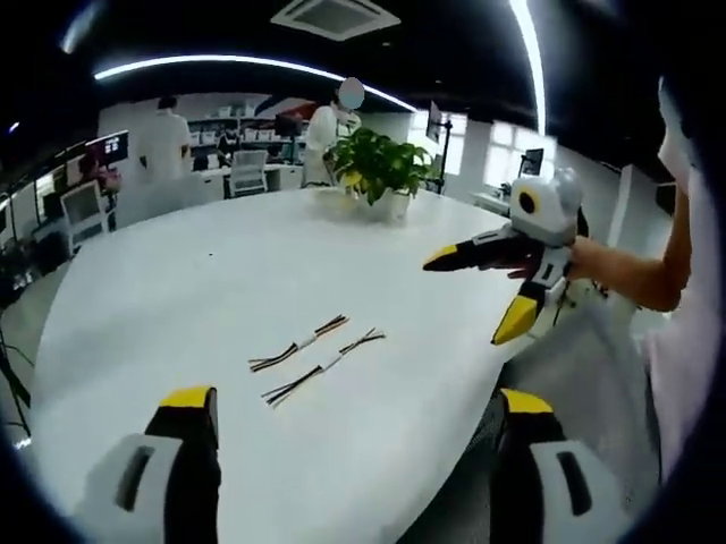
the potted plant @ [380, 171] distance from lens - 73 centimetres
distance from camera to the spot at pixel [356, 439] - 20 centimetres
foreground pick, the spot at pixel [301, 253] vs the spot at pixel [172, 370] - the spot at pixel [172, 370]
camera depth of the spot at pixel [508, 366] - 30 centimetres
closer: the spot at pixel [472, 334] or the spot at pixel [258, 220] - the spot at pixel [472, 334]
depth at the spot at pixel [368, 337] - 33 centimetres
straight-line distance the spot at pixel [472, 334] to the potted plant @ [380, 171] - 60 centimetres
